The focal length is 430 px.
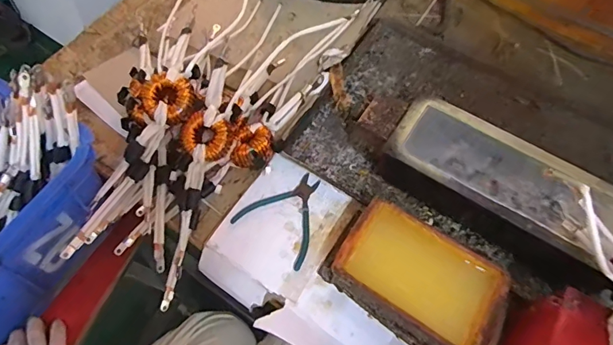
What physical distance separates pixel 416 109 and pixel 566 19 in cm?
50.2

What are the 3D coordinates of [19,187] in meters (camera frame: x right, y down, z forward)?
(-0.400, 0.021, 0.566)

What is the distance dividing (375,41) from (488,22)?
269 millimetres

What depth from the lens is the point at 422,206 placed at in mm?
690

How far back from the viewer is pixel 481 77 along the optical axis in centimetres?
83.8

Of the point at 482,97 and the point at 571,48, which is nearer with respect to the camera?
the point at 482,97

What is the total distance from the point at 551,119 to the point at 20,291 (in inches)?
35.58

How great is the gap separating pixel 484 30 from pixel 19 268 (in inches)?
37.22

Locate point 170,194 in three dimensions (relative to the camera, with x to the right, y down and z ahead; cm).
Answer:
(-22.0, 3.5, 67.0)

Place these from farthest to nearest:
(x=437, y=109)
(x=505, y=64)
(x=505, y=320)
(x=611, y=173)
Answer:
(x=505, y=64) > (x=611, y=173) > (x=437, y=109) > (x=505, y=320)

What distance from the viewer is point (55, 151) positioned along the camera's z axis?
0.583m

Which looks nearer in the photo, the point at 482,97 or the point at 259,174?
the point at 259,174

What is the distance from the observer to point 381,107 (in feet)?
2.282

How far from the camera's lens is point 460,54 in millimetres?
872

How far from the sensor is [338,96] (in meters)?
0.747

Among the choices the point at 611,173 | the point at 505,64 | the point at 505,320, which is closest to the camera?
the point at 505,320

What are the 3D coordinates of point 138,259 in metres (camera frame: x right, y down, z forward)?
(-0.437, 0.223, 1.083)

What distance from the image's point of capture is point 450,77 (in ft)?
2.734

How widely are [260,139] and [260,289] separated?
0.761 ft

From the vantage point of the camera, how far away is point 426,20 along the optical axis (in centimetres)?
92.4

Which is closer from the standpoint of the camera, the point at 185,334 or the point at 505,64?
the point at 185,334

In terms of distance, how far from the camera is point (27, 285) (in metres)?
0.582

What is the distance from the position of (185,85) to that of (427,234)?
0.412 meters
